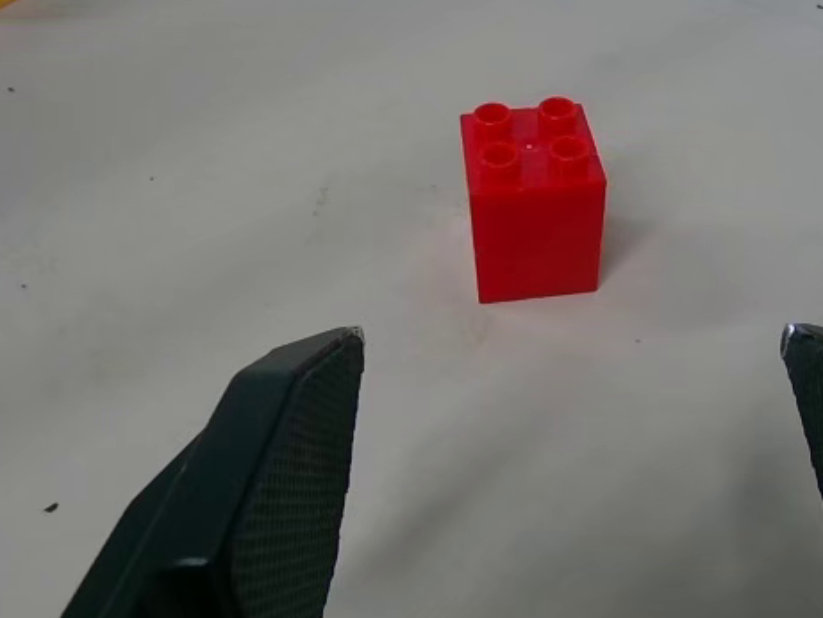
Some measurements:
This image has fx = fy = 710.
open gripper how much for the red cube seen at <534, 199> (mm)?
It's about 30 millimetres across.
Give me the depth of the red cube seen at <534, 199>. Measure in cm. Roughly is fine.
The camera is 15 centimetres from the red cube seen at <534, 199>.
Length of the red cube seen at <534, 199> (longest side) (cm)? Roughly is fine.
Best guess, 5 centimetres.
